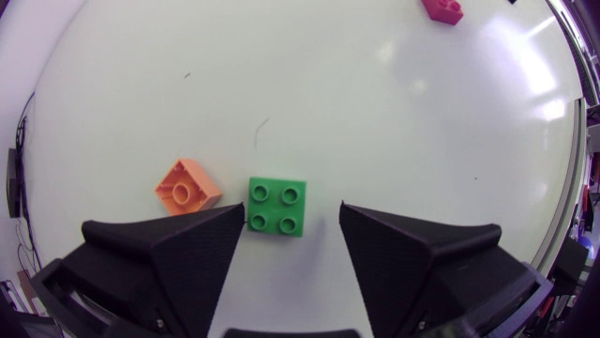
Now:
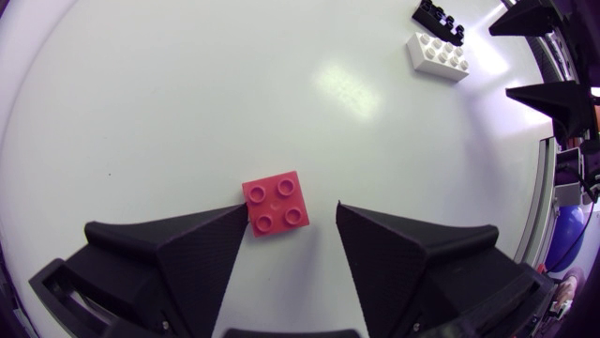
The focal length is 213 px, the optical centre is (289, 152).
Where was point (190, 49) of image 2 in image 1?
out of view
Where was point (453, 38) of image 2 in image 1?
out of view
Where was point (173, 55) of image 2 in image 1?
out of view
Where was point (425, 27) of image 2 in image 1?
out of view
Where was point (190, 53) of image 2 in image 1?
out of view
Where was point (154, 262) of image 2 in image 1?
on the gripper
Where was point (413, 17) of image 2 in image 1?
out of view
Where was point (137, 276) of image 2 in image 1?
on the gripper
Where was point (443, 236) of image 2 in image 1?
on the gripper
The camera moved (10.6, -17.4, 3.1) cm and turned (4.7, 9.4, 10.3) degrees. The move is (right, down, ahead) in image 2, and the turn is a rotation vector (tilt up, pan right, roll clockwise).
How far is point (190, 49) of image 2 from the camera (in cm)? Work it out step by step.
Same point in image 1: out of view, so can't triangulate
Estimated depth ~ 14.8 cm
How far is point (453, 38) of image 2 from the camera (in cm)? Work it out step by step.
Same point in image 1: out of view, so can't triangulate
Estimated depth ~ 15.3 cm
